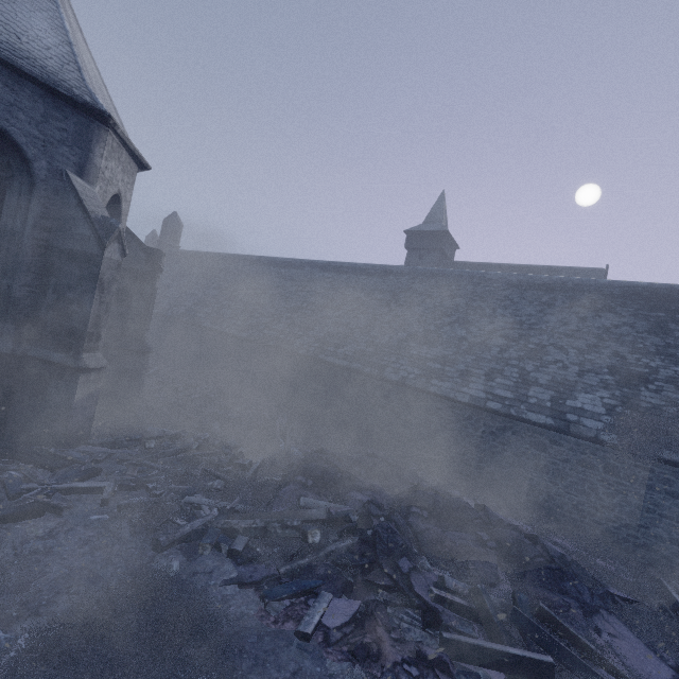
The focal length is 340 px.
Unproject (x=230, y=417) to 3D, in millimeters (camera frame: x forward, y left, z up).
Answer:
(12039, 3856, -2765)

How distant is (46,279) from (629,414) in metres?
15.3

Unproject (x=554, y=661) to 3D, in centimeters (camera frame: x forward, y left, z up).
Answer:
(485, -307, -460)

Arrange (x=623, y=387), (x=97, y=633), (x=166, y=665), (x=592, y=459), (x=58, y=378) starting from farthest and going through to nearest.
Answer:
(x=623, y=387) > (x=592, y=459) > (x=58, y=378) > (x=97, y=633) > (x=166, y=665)

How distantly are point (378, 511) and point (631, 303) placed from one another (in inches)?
535

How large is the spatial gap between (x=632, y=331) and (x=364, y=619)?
13369 millimetres

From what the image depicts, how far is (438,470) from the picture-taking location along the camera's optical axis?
11531mm

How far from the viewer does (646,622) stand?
6047 mm

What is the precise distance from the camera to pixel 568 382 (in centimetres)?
1122

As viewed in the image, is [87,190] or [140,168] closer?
[87,190]

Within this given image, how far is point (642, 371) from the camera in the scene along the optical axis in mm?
10898

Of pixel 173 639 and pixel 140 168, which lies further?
pixel 140 168

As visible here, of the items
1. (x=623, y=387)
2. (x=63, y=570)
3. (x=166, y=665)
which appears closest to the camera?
(x=166, y=665)

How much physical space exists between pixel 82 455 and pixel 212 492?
283 centimetres

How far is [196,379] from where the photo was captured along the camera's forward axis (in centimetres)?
1889

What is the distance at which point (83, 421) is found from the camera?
7.31 metres

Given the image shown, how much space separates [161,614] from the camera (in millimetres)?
4109

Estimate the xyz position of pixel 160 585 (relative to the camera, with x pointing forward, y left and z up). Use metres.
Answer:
(4.50, 2.37, -3.26)

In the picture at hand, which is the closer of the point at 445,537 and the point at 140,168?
the point at 445,537

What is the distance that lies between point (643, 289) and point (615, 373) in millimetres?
5725

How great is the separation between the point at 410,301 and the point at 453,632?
1413 centimetres

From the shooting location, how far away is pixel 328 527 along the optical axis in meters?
6.81

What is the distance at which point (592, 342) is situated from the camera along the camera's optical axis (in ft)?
40.6
